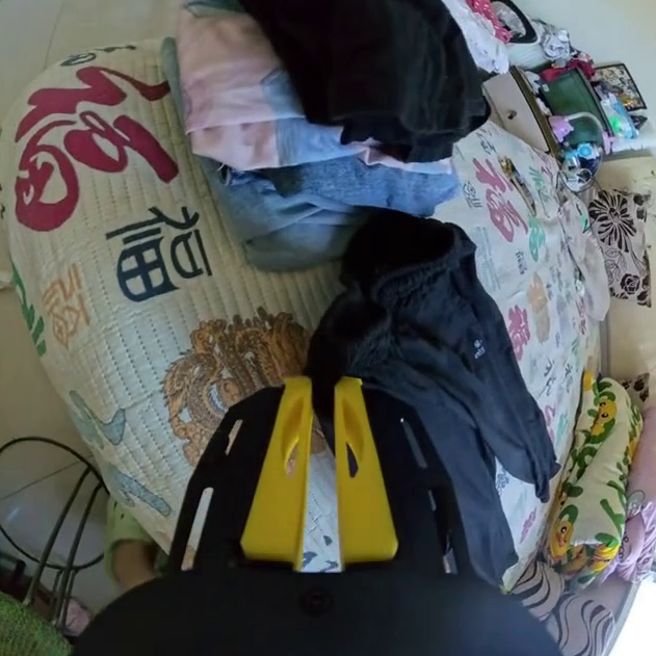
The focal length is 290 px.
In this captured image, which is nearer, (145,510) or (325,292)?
(145,510)

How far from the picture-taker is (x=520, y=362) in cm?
62.9

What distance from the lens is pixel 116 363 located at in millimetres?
210

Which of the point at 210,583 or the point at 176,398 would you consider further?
the point at 176,398

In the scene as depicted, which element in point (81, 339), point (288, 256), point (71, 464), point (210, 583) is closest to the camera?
point (210, 583)

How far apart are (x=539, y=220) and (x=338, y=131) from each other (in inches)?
38.25

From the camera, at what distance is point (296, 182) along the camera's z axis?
20.3 centimetres

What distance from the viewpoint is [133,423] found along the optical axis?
0.215m

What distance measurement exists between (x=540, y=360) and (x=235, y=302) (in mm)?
832

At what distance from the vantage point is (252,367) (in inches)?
11.28

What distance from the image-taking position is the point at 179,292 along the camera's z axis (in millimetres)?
248

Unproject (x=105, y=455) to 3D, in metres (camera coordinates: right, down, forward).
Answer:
(-0.216, 0.115, 0.212)

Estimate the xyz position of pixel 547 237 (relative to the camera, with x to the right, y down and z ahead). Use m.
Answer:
(0.779, -0.352, 0.858)

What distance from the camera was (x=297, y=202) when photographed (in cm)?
26.4

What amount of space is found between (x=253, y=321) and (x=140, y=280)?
0.117 metres

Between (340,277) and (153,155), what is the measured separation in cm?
24.7

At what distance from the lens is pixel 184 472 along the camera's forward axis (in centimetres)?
23.1

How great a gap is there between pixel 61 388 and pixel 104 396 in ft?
0.181

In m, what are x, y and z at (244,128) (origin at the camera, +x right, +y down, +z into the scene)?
(-0.055, -0.138, 0.171)

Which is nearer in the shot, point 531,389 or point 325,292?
point 325,292

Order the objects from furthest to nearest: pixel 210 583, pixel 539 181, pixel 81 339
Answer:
1. pixel 539 181
2. pixel 81 339
3. pixel 210 583

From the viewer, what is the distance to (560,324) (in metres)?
0.872

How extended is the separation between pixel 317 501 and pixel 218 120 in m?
0.387
